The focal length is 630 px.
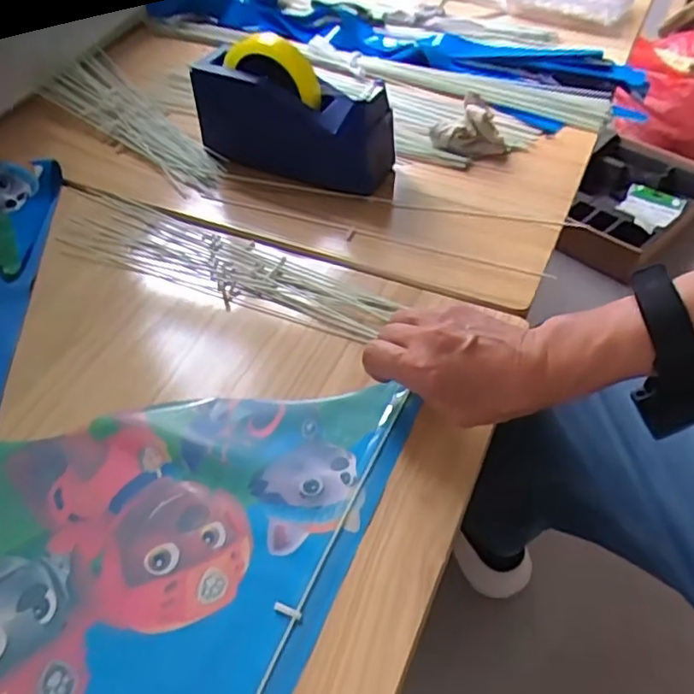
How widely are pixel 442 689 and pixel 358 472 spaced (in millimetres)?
480

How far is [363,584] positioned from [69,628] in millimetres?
179

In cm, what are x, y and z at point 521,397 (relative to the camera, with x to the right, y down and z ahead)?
(11.1, 3.2, 40.0)

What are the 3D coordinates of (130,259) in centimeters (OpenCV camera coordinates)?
(-20.4, -8.2, 59.0)

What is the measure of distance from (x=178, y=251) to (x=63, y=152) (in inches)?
8.94

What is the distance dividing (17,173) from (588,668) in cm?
86.0

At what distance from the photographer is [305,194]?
0.628 meters

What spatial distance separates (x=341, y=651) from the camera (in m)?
0.374

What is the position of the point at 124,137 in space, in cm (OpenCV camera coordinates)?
(-24.9, -23.4, 70.1)

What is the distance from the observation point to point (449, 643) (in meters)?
0.794

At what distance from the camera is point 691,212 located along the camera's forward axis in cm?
129.5

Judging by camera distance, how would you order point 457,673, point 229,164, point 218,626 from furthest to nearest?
point 457,673, point 229,164, point 218,626

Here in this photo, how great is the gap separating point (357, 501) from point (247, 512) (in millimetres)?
75

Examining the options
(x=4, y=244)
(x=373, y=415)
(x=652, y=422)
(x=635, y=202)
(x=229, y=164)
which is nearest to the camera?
(x=652, y=422)

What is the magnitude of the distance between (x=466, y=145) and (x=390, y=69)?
0.607ft

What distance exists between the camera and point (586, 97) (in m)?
0.706

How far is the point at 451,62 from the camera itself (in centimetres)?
76.7

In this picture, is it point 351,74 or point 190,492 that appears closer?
point 190,492

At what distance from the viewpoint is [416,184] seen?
25.21 inches

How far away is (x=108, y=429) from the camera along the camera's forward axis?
467mm

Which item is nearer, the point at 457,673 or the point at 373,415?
the point at 373,415

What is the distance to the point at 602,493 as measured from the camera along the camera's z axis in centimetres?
49.5

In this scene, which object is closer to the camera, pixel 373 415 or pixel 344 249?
pixel 373 415
